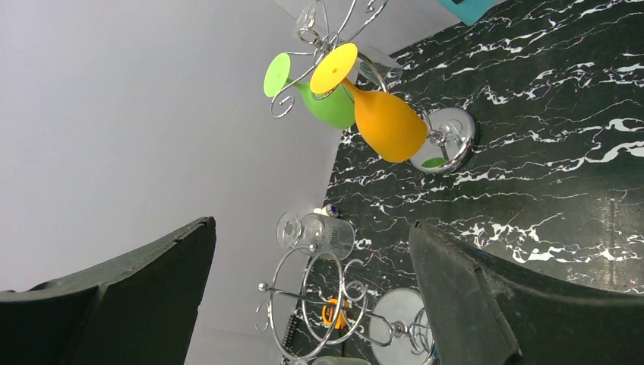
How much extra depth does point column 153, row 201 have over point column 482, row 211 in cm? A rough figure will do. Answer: 10 centimeters
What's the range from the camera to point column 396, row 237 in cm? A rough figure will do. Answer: 66 centimeters
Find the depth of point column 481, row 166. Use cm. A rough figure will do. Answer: 58 centimeters
